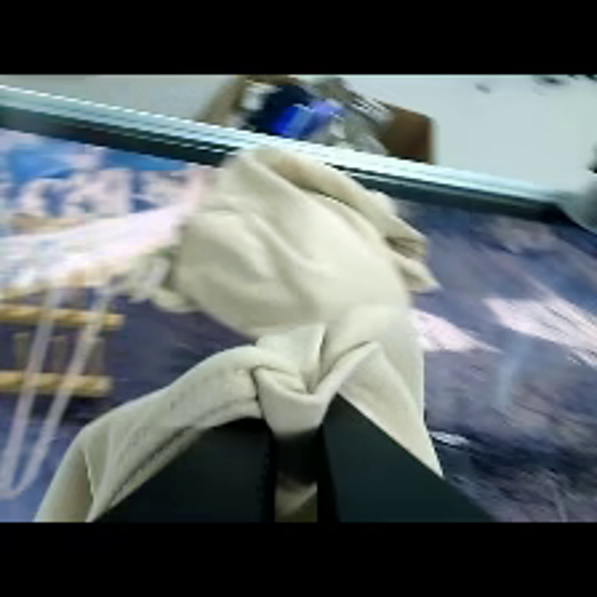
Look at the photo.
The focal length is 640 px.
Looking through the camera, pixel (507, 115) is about 55.4 in away.
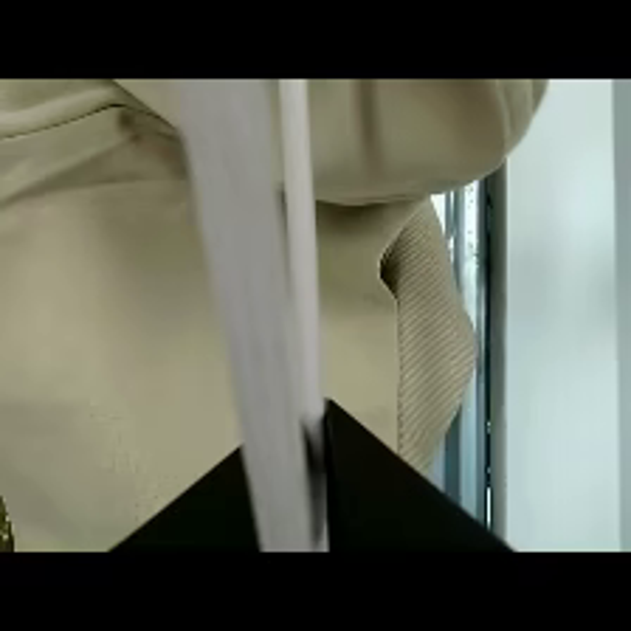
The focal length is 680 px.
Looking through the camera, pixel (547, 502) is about 12.7 in away.
